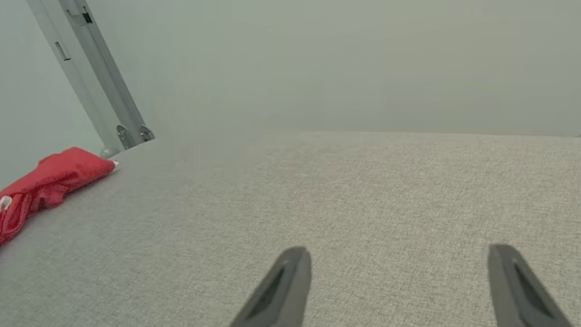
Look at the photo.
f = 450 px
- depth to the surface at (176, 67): 40in
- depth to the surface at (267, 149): 20in
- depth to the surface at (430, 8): 27in
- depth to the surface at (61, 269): 15in
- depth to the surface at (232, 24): 35in
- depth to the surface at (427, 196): 13in
